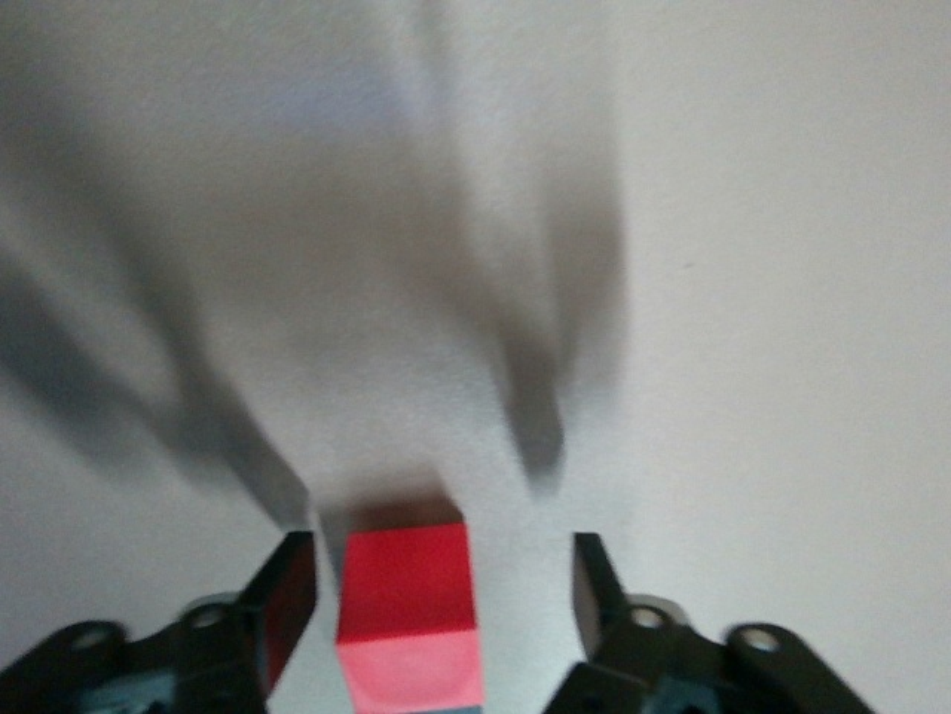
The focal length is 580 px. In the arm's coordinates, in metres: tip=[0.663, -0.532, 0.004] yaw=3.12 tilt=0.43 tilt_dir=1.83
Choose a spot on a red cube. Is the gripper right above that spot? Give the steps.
Red cube: at (406, 615)
Going straight down, the gripper lands at: (444, 581)
Offset right in the picture ≈ -0.010 m
Offset up in the picture ≈ 0.011 m (measured parallel to the ground, though from here the point appears below the landing spot)
Picture right, in the arm's axes = (cos(yaw), sin(yaw)) = (cos(3.12), sin(3.12)) = (-1.000, 0.022)
Picture up, in the arm's axes = (-sin(yaw), cos(yaw)) = (-0.022, -1.000)
Move = offset right · picture right + offset up · picture up = -0.010 · (-1.000, 0.022) + 0.011 · (-0.022, -1.000) = (0.010, -0.011) m
Target = tip + move = (0.663, -0.532) + (0.010, -0.011) = (0.673, -0.543) m
Length of the move = √(0.010² + (-0.011)²) = 0.015 m
Lined up (within 0.02 m)? 0.015 < 0.02, so yes
